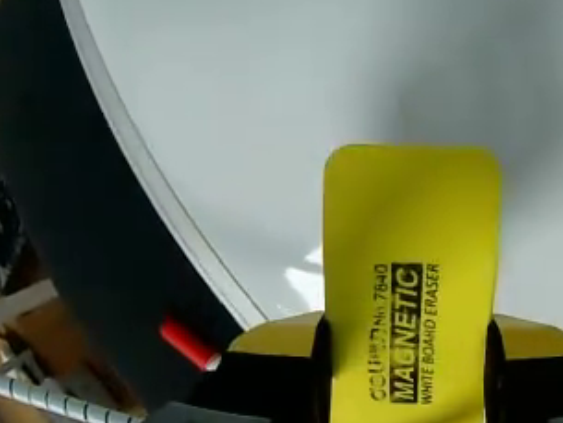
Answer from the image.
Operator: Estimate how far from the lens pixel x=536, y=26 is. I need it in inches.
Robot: Around 5.5 inches.
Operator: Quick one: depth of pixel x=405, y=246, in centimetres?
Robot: It's about 9.3 centimetres away.
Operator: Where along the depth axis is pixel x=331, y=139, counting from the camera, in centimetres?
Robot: The camera is 18.4 centimetres from pixel x=331, y=139.
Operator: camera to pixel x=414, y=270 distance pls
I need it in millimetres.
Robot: About 92 millimetres from the camera.
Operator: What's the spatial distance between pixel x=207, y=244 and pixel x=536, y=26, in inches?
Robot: Close to 8.2 inches.
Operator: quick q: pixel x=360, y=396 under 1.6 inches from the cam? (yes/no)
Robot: no
